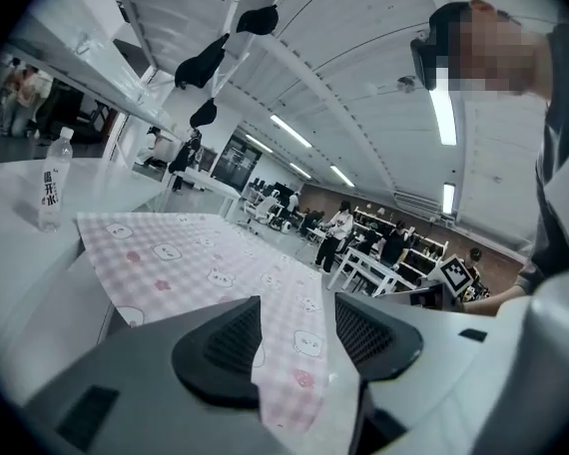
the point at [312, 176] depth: 424.5 cm
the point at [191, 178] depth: 126.4 cm
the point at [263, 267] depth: 59.1 cm
